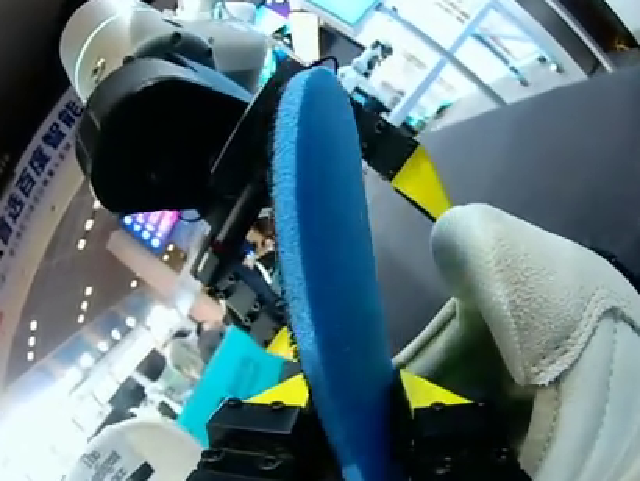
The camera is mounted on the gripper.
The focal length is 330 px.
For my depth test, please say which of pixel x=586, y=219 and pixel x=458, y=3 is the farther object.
pixel x=458, y=3

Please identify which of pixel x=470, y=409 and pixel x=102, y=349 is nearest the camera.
pixel x=470, y=409

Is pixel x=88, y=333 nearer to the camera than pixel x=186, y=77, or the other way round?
pixel x=186, y=77

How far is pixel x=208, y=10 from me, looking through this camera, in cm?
47

